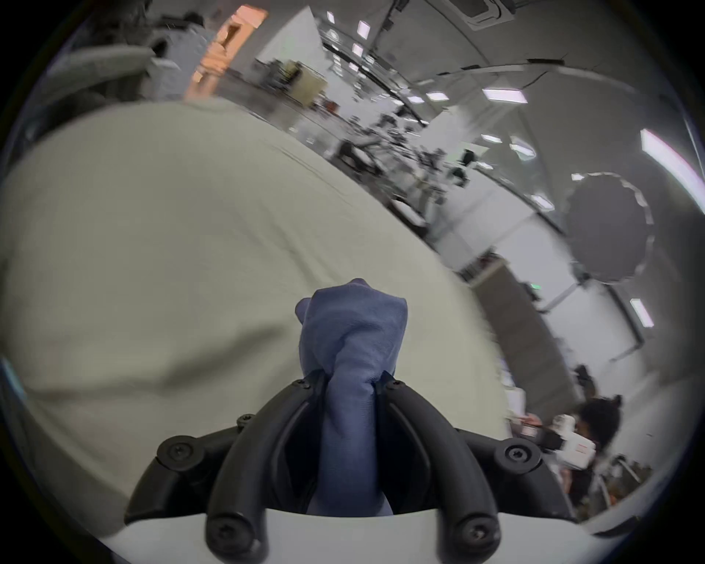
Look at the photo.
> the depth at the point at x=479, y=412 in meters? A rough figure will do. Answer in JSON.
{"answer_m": 0.45}
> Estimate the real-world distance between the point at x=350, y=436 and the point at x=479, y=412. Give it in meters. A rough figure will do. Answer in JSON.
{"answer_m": 0.60}
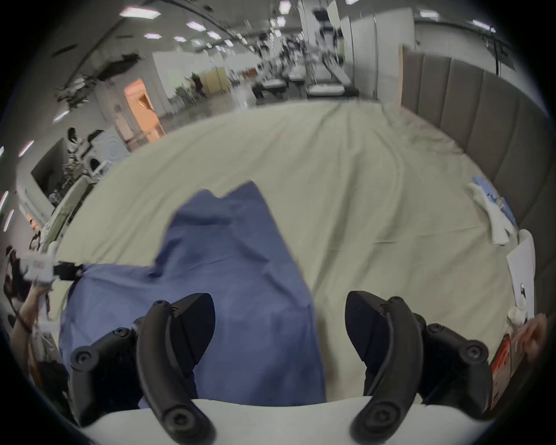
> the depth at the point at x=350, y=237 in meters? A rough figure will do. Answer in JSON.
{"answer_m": 0.18}
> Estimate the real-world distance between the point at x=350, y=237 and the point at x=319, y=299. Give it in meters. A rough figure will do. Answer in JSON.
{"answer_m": 0.08}
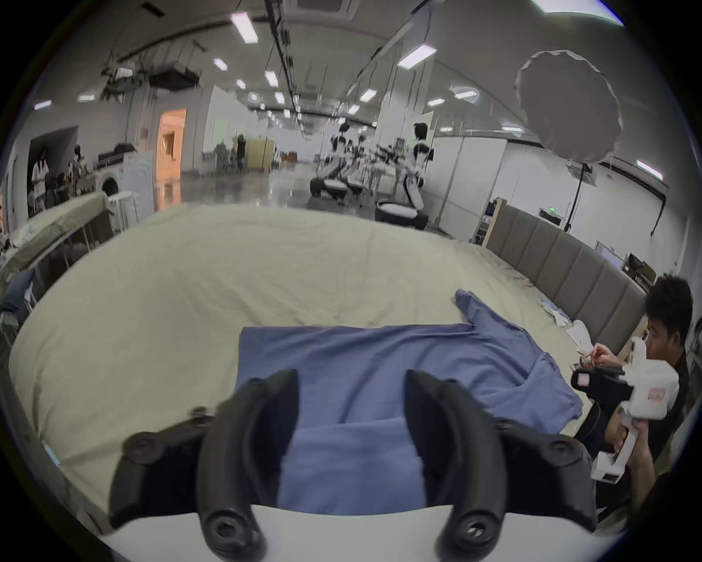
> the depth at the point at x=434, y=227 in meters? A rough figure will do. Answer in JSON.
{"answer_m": 3.52}
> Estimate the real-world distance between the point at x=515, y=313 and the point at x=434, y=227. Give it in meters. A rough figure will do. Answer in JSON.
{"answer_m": 3.33}
